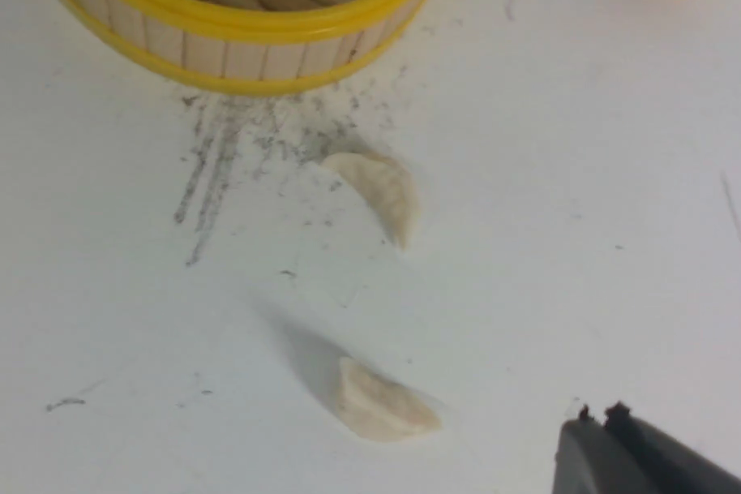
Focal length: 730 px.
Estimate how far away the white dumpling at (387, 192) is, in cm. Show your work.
Actual size ≈ 4.8 cm
Opposite edges: (350, 152), (416, 223)
Size in the image = √((416 - 350)² + (223 - 152)²) = 97 px
Distance = focal length · actual size / size in the image = 730 · 4.8 / 97 = 36.1 cm
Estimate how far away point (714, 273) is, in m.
0.41
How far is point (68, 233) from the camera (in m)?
0.35
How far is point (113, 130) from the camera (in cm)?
36.4
